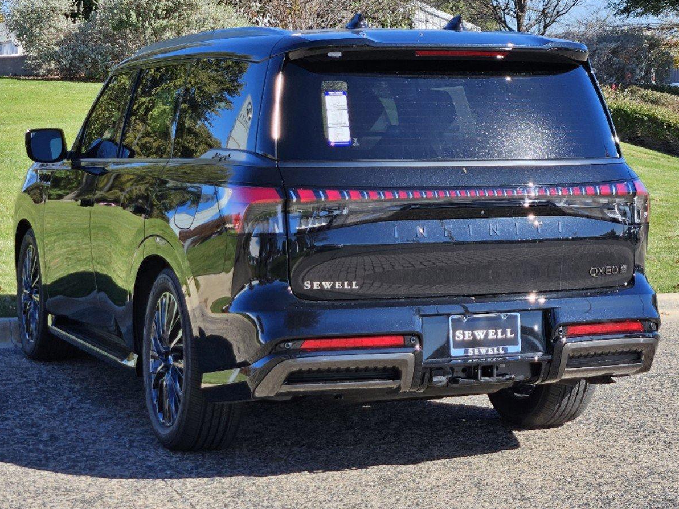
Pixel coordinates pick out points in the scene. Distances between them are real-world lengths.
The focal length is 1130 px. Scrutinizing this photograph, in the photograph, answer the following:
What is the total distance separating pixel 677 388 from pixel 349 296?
3218 mm

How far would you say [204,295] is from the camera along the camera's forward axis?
15.9 ft

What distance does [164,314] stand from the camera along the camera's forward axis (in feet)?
17.7

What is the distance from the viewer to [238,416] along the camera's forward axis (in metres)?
5.26

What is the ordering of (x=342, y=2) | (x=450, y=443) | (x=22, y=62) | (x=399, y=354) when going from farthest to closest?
(x=22, y=62)
(x=342, y=2)
(x=450, y=443)
(x=399, y=354)

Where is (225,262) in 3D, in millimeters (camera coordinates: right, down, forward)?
(-476, 34, 4709)

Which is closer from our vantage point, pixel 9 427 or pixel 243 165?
pixel 243 165

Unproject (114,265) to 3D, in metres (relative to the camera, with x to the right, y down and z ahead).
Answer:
(-1.19, 0.06, 5.95)

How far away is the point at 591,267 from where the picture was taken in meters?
5.06

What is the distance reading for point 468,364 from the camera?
189 inches

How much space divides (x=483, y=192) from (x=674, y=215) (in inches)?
476

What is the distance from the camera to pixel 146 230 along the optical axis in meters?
5.48

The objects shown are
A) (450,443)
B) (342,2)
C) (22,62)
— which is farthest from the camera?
(22,62)

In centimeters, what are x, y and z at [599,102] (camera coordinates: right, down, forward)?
(124, -72, 535)

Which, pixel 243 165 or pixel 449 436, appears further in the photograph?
pixel 449 436

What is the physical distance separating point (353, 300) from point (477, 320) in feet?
1.81

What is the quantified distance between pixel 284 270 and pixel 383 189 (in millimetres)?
529

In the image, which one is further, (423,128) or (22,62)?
(22,62)

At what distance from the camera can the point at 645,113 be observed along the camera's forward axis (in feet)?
89.9

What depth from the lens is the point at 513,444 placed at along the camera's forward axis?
5.72 m

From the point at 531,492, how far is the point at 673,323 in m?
5.13

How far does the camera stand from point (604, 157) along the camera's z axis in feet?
17.1

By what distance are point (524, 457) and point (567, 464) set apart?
22cm
